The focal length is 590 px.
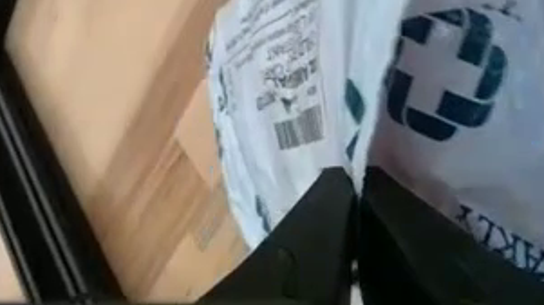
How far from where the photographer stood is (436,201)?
0.104 meters

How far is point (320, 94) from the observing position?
11.3 centimetres

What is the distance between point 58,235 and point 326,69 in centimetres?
31.6

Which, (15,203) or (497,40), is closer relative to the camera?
(497,40)

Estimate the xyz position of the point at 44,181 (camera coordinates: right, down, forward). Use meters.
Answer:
(-0.153, 0.019, 0.406)

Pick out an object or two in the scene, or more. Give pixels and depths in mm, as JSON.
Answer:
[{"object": "white packet", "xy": [447, 71], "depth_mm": 98}]

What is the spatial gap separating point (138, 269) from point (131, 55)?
0.123 metres

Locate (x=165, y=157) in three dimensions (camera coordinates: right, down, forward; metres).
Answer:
(-0.057, 0.002, 0.318)

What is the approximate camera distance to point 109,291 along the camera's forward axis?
0.355 metres

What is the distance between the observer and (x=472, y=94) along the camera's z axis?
0.099 metres

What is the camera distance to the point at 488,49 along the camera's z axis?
97 mm

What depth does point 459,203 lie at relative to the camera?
0.340 feet

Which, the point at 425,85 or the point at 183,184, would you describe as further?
the point at 183,184

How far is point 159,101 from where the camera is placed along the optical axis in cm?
32.1

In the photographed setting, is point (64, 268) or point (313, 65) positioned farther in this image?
point (64, 268)

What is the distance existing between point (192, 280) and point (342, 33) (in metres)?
0.225

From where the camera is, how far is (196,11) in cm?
29.5

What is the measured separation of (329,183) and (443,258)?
30 mm
